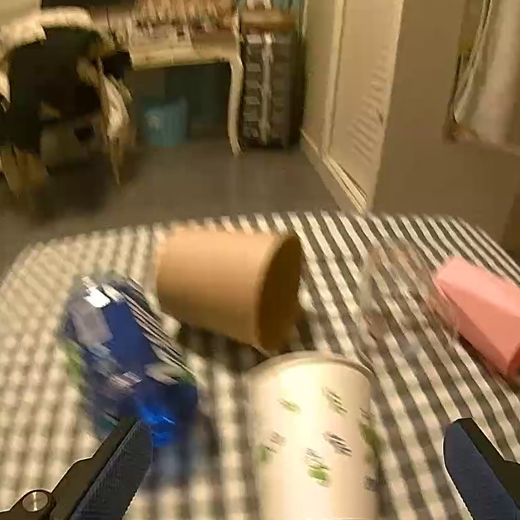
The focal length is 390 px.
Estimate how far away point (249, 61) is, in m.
1.749
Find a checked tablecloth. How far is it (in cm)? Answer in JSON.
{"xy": [438, 513], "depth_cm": 19.3}
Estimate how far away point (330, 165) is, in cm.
173.9
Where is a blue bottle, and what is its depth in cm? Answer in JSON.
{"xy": [130, 356], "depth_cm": 18.8}
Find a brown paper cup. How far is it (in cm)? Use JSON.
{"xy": [230, 287], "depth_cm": 23.5}
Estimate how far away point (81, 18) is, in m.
1.031
